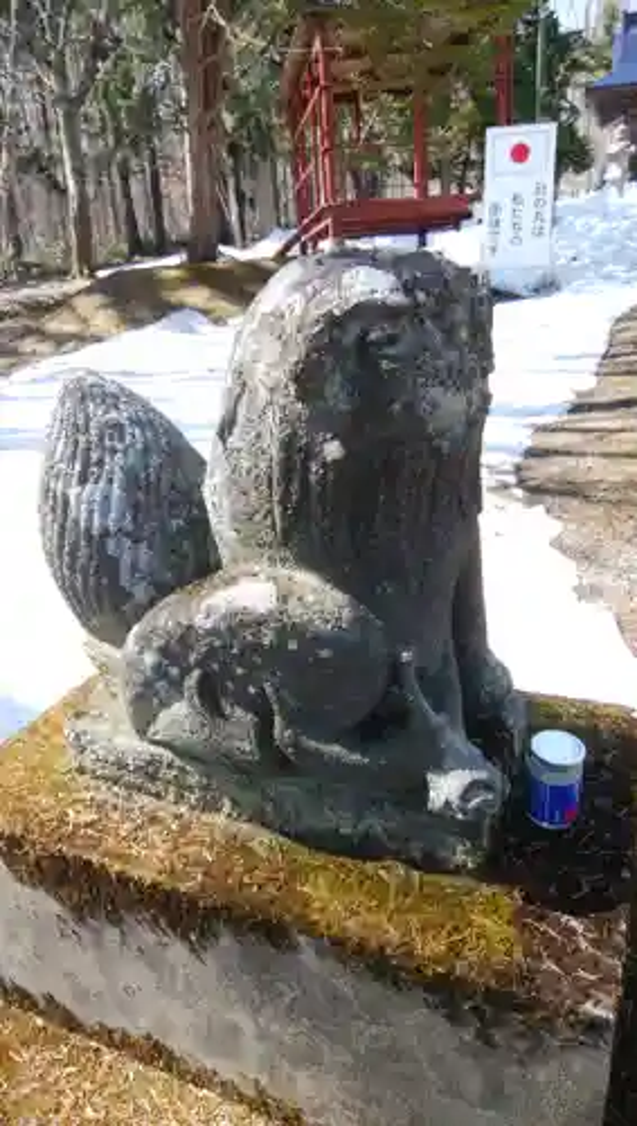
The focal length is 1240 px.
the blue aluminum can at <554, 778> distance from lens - 1.33 metres
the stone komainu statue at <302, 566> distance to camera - 1.29 metres
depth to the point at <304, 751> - 1.31 metres
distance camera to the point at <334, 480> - 1.25 metres
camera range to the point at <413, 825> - 1.32 metres
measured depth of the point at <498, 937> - 1.28 metres
